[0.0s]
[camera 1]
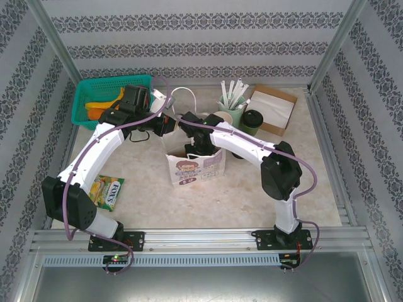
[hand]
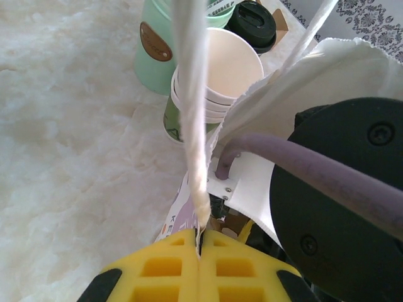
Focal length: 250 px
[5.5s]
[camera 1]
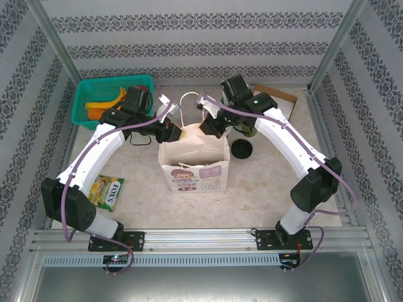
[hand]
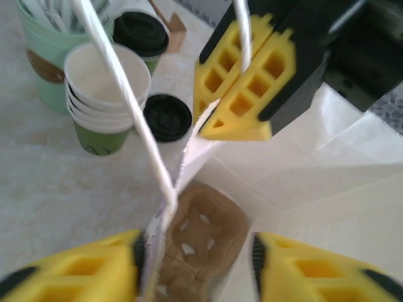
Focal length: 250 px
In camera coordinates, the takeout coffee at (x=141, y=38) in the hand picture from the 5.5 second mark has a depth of 36 cm.
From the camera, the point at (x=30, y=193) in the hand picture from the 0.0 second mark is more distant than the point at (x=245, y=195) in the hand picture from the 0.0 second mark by 14 cm.
